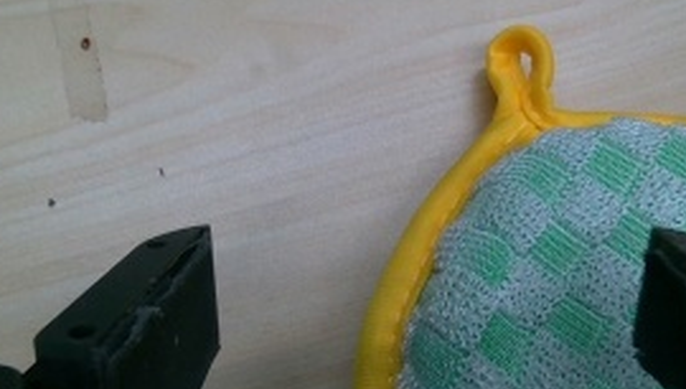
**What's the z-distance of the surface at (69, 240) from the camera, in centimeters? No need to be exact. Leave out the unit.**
14

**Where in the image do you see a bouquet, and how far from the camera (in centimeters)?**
Bouquet not visible

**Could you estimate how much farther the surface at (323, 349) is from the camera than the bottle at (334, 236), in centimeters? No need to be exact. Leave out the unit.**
Not in frame

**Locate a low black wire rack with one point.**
Low black wire rack not visible

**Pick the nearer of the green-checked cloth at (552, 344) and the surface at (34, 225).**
green-checked cloth at (552, 344)

